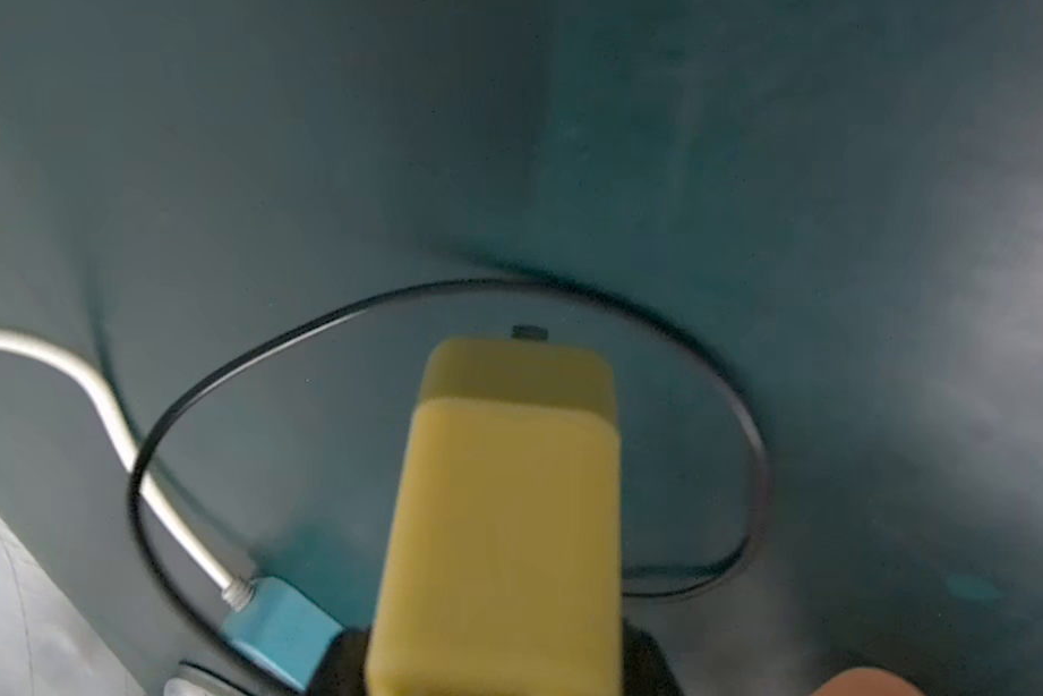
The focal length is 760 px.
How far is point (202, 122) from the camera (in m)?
0.175
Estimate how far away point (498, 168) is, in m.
0.146
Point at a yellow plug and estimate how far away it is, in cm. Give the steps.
Location: (498, 617)
Edges: (384, 571), (619, 606)
Span in the image = sqrt((619 - 384)^2 + (606 - 571)^2) = 238 px
Actual span ≈ 2.4 cm
Distance from the camera = focal length * actual span / span in the image = 760 * 2.4 / 238 = 7.7 cm
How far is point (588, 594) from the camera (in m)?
0.077
